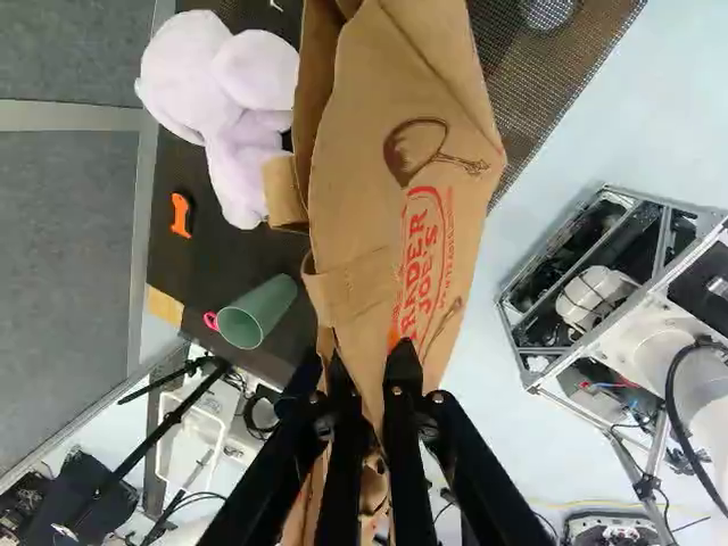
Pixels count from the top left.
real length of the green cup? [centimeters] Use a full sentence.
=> The real-world length of the green cup comes to approximately 16.9 centimetres.
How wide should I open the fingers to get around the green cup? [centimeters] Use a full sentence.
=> The green cup measures 7.8 centimetres across.
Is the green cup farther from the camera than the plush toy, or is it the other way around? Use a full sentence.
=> Measured from the camera, the farther of the green cup and the plush toy is the green cup.
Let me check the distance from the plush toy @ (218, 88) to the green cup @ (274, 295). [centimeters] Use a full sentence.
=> A straight line from the plush toy @ (218, 88) to the green cup @ (274, 295) would be 33.8 centimetres long.
